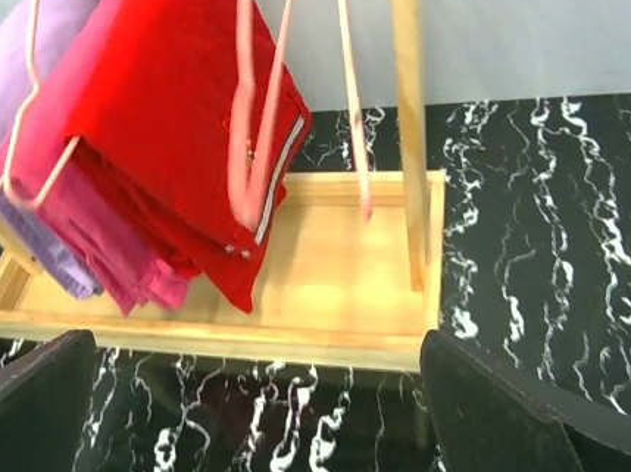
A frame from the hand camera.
1. distance from camera to the spot at pixel (344, 209)?
(A) 75.0 centimeters
(B) 305.1 centimeters
(C) 151.3 centimeters
(D) 615.2 centimeters
A
2. distance from camera to the spot at pixel (247, 200)?
(A) 55.5 centimeters
(B) 28.9 centimeters
(C) 7.8 centimeters
(D) 15.0 centimeters
A
3. distance from camera to the spot at pixel (77, 410)?
(A) 6.7 centimeters
(B) 13.0 centimeters
B
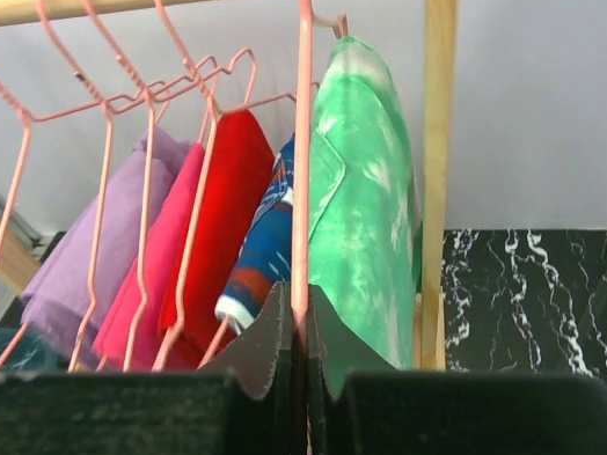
4. distance from camera to the spot at pixel (440, 361)?
(A) 33.1 centimeters
(B) 18.1 centimeters
(C) 60.3 centimeters
C
5. distance from camera to the spot at pixel (507, 136)?
(A) 40.4 centimeters
(B) 66.5 centimeters
B
6. distance from camera to the spot at pixel (461, 325)?
(A) 69.5 centimeters
(B) 40.4 centimeters
(C) 205.6 centimeters
(D) 119.5 centimeters
A
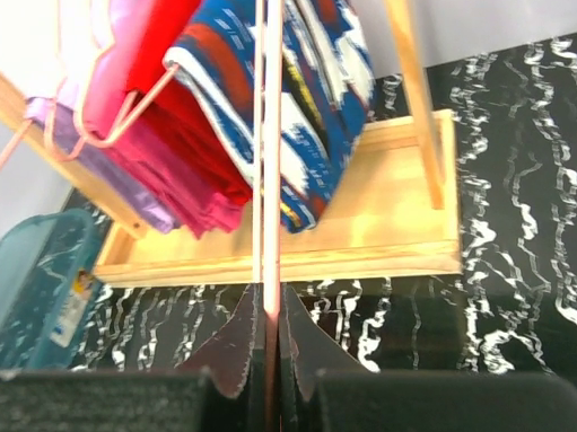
7. distance from camera to the spot at pixel (158, 78)?
(A) 61.9 centimeters
(B) 98.9 centimeters
(C) 38.7 centimeters
(D) 158.2 centimeters
C
8. distance from camera to the spot at pixel (12, 343)?
(A) 24.7 centimeters
(B) 43.7 centimeters
(C) 77.2 centimeters
C
9. distance from camera to the spot at pixel (464, 335)?
(A) 28.0 centimeters
(B) 15.9 centimeters
(C) 86.6 centimeters
(D) 49.2 centimeters
D
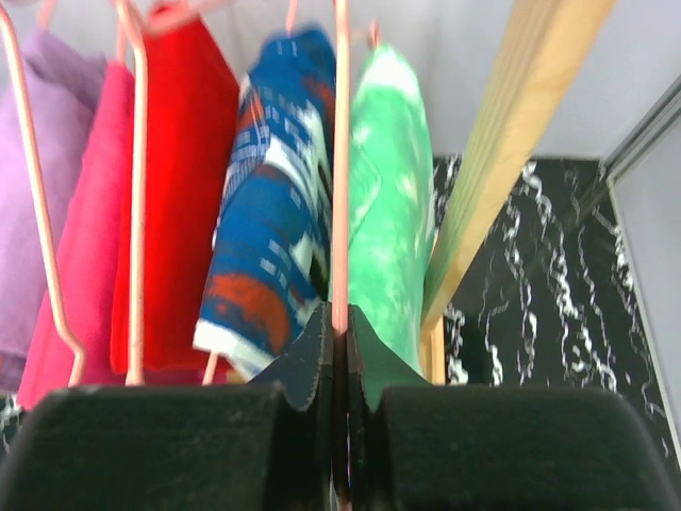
10. distance from camera to the spot at pixel (72, 262)?
(A) 9.0 centimeters
(B) 12.8 centimeters
(C) 25.9 centimeters
(D) 18.2 centimeters
C
11. distance from camera to the spot at pixel (146, 98)?
(A) 26.6 centimeters
(B) 15.5 centimeters
(C) 45.9 centimeters
(D) 79.1 centimeters
A
12. distance from camera to the spot at pixel (599, 274)?
(A) 60.1 centimeters
(B) 30.7 centimeters
A
